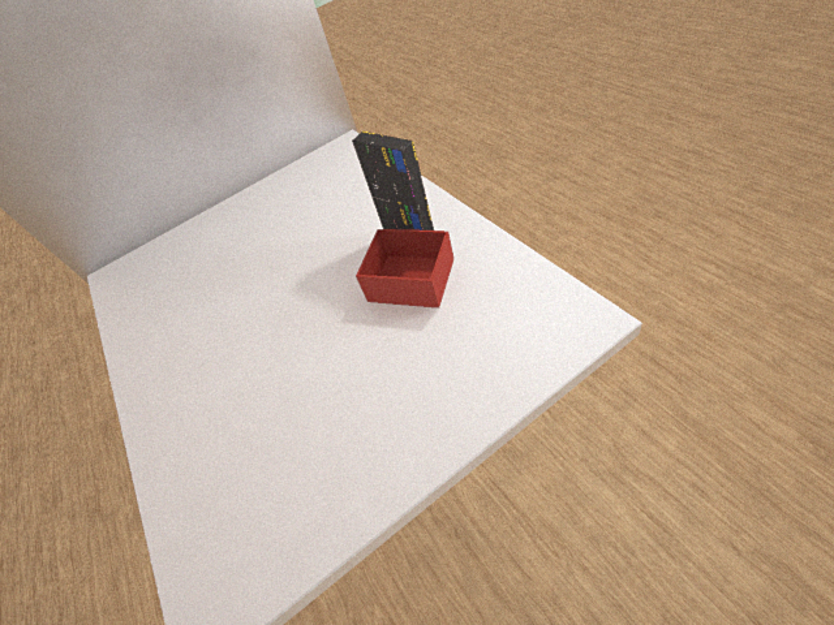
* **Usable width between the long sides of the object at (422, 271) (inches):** 3.7 inches
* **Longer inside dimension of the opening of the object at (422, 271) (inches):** 4.4 inches
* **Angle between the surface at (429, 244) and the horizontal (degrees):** 90 deg
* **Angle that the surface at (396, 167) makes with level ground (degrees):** 90 deg
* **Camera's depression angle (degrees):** 50 deg
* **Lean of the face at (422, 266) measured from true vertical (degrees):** 90 deg
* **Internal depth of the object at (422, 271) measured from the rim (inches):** 2.2 inches
